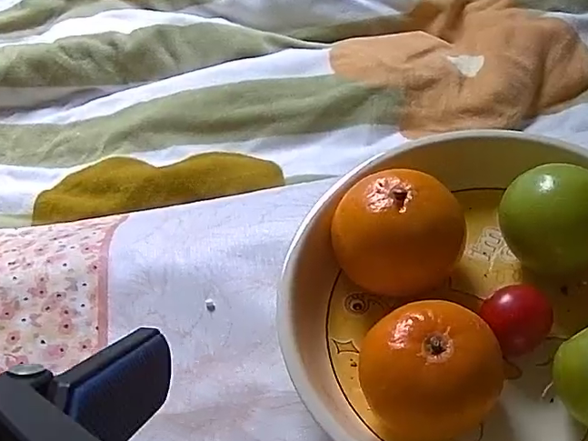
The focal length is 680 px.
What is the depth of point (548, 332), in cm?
29.2
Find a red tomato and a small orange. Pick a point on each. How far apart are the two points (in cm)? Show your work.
Red tomato: pixel (520, 314), depth ≈ 28.8 cm
Small orange: pixel (429, 364), depth ≈ 25.2 cm
Offset in the image plane ≈ 4.4 cm
Depth offset = 28.8 - 25.2 = 3.6 cm
Distance = sqrt(offset in the image plane^2 + depth offset^2) = sqrt(4.4^2 + 3.6^2) = 5.7 cm
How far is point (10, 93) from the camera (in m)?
0.71
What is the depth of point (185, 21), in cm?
77.5
